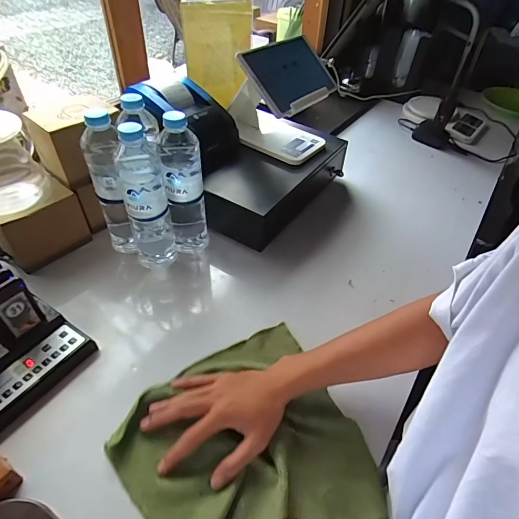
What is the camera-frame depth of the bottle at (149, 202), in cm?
57.0
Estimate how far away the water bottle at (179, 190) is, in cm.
60.0
